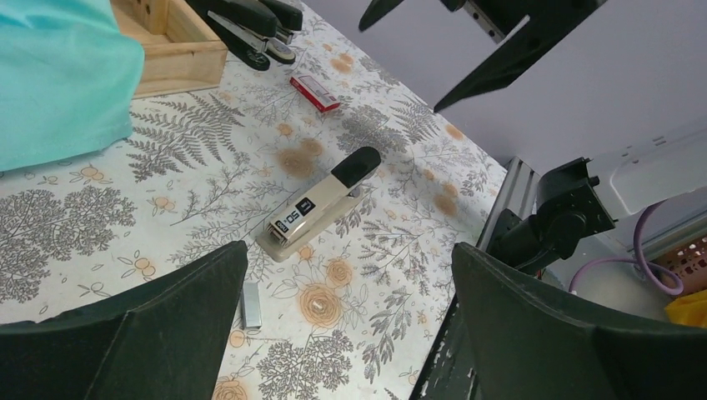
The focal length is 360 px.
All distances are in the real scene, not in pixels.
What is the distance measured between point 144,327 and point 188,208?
26.0 centimetres

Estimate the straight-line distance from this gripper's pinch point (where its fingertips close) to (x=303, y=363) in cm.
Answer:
17.2

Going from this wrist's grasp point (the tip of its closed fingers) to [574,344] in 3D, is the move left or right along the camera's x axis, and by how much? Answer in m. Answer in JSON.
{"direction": "right", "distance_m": 0.044}

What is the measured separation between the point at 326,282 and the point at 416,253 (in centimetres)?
12.9

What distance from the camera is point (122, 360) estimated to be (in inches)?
2.74

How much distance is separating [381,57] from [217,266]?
0.722 metres

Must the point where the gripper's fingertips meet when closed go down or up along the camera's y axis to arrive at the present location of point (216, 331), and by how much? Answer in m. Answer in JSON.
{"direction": "down", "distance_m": 0.023}

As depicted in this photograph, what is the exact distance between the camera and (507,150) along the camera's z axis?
740 millimetres

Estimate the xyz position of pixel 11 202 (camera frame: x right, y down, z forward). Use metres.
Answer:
(-0.245, -0.001, 0.252)

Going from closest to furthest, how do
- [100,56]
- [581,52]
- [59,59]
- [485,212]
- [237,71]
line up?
[59,59] → [100,56] → [237,71] → [485,212] → [581,52]

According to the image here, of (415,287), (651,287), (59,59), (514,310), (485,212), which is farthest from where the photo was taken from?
(651,287)

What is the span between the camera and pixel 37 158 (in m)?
0.264

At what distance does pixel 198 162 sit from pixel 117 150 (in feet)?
0.222

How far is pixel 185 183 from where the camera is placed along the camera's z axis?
32.9cm

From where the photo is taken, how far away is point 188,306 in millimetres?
97

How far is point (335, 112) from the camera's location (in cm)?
52.0

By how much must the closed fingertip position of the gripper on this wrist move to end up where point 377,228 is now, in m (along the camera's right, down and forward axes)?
(0.027, 0.010, 0.263)

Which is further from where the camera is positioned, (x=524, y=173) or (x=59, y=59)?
(x=524, y=173)

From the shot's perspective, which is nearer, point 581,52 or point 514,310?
point 514,310

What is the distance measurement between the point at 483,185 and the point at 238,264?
0.525 m

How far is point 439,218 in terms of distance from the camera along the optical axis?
0.480 meters

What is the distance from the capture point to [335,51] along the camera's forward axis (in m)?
0.646

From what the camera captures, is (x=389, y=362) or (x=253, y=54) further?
(x=253, y=54)

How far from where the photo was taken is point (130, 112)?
35.0cm

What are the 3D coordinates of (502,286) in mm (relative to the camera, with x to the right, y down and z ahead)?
(41, 23, 100)

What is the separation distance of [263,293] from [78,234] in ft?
0.465

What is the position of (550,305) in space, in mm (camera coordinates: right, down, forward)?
(46, 24, 83)
